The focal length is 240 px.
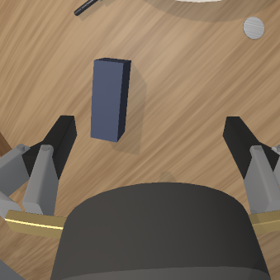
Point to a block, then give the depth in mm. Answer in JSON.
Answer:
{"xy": [109, 98], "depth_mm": 214}

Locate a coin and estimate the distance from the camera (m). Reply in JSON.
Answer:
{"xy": [253, 27], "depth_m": 0.186}

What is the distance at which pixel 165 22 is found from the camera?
8.00 inches

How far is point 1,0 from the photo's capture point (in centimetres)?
22.2

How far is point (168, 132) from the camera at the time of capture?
247mm

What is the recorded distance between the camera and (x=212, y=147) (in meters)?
0.244

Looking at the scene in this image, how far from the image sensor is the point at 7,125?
0.952 feet

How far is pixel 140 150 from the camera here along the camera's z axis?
26.2cm

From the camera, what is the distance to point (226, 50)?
202 millimetres

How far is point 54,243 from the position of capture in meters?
0.371
